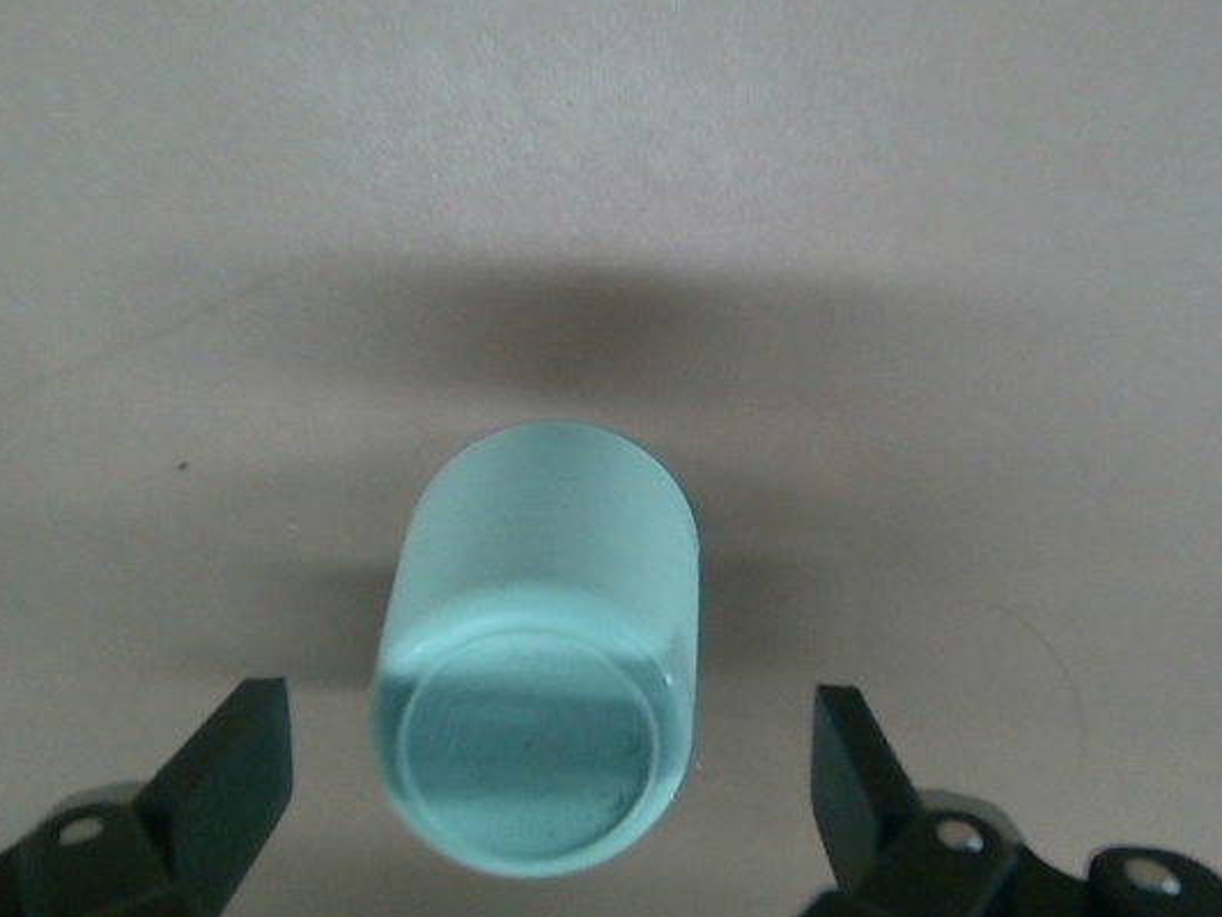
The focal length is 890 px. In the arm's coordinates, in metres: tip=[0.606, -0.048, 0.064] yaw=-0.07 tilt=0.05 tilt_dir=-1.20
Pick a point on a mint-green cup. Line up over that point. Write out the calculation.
Mint-green cup: at (540, 715)
Spot straight below the gripper: (560, 706)
Offset right in the picture ≈ -0.002 m
Offset up in the picture ≈ 0.005 m
Picture right, in the arm's axes = (cos(yaw), sin(yaw)) = (cos(-0.07), sin(-0.07)) = (0.998, -0.070)
Picture up, in the arm's axes = (-sin(yaw), cos(yaw)) = (0.070, 0.998)
Move = offset right × picture right + offset up × picture up = -0.002 × (0.998, -0.070) + 0.005 × (0.070, 0.998) = (-0.002, 0.005) m
Target = tip + move = (0.606, -0.048) + (-0.002, 0.005) = (0.604, -0.043) m
Distance to move = √((-0.002)² + 0.005²) = 0.005 m
Lined up already (within 0.02 m)? 0.005 < 0.02, so yes
